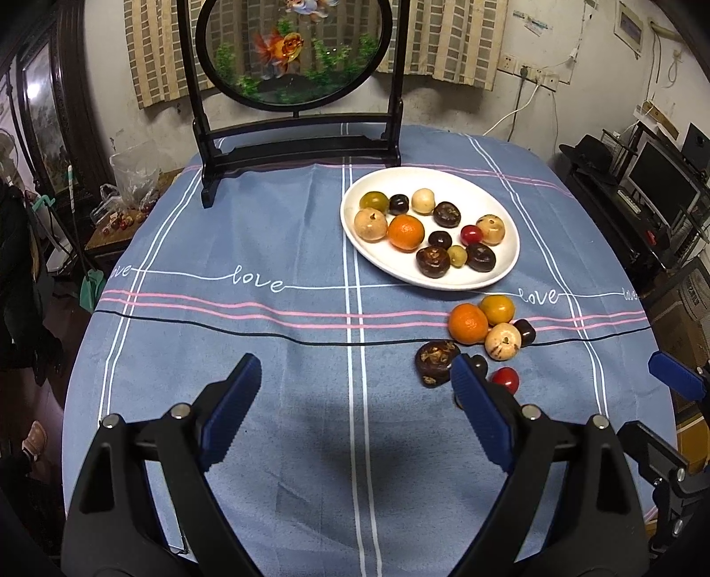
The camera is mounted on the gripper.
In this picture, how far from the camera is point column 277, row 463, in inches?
around 7.7 inches
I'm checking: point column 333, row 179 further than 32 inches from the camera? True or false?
false
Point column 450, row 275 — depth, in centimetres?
around 32.5 centimetres
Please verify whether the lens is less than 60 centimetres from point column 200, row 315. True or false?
true
